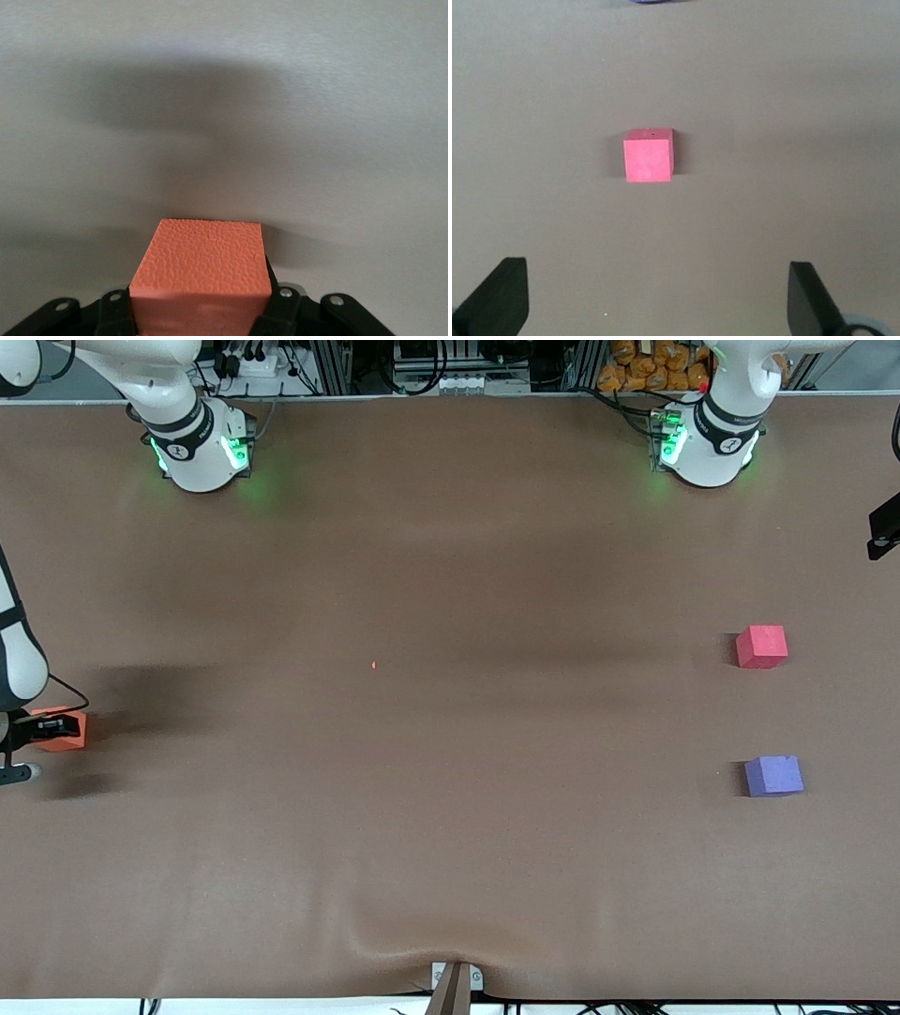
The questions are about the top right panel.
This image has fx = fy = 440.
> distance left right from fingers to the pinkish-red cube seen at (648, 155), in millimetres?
left 40 millimetres
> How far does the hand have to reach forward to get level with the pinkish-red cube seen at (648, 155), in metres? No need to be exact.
0.42 metres
